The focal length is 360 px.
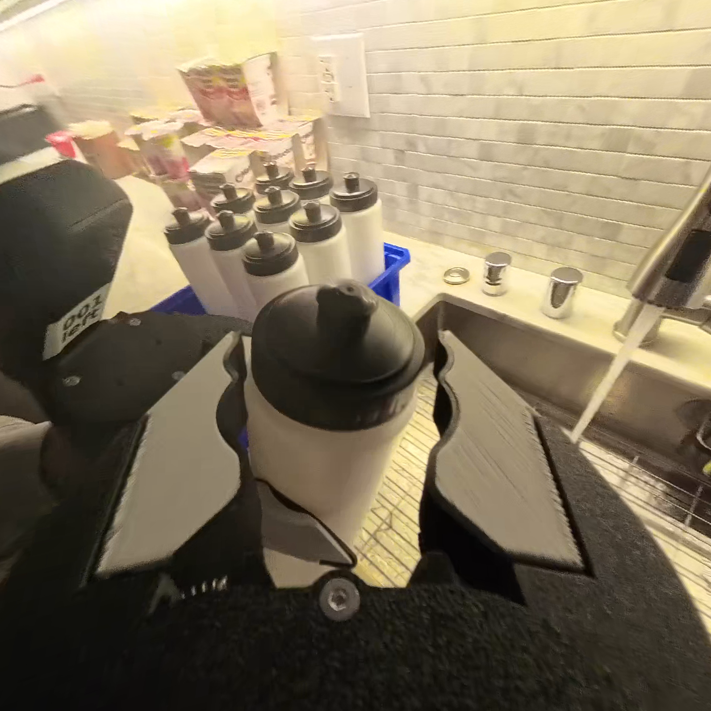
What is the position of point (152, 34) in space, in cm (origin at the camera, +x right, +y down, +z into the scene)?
(-53.1, -83.0, 94.9)

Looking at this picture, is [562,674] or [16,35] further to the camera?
[16,35]

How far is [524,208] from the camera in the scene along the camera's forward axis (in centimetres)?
58.8

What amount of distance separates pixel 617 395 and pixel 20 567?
0.651m

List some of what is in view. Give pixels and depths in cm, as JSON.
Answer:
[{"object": "sink", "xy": [517, 357], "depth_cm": 62.5}, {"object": "blue bin", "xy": [392, 273], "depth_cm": 53.6}]

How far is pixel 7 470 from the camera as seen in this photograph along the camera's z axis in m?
0.205

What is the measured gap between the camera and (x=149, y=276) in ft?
2.743

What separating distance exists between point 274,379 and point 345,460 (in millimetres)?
40

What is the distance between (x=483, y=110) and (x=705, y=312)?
1.279ft

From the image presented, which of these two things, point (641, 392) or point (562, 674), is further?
point (641, 392)

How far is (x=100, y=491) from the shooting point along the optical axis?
0.069 metres

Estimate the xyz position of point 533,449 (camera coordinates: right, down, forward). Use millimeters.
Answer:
(40, 22, 83)

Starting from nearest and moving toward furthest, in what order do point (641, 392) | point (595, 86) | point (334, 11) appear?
point (595, 86) → point (641, 392) → point (334, 11)

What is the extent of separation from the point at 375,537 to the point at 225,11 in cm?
103.2

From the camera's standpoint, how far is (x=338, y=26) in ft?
1.991

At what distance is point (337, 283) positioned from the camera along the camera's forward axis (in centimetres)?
12.4

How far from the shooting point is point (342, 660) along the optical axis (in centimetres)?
4.4

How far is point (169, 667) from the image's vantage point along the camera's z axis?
0.043 meters
